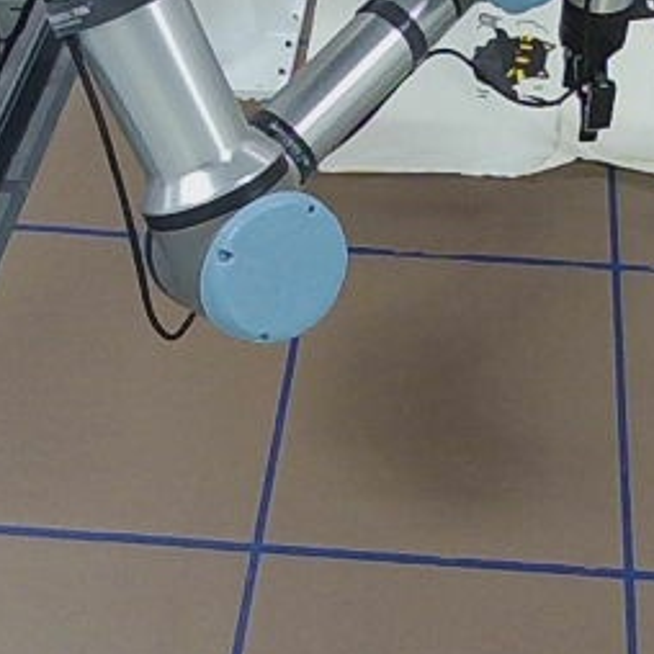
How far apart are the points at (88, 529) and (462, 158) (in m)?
0.675
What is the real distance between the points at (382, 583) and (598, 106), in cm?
55.8
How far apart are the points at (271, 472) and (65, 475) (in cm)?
23.1
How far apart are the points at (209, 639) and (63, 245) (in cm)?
56.6
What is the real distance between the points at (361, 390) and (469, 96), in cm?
50.6
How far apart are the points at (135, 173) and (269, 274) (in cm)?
71.9
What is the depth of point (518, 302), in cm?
120.3
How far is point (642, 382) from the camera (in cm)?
113.8
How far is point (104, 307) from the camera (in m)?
1.197
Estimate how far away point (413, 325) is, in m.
1.181
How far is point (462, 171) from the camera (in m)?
1.327
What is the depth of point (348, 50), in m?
0.892
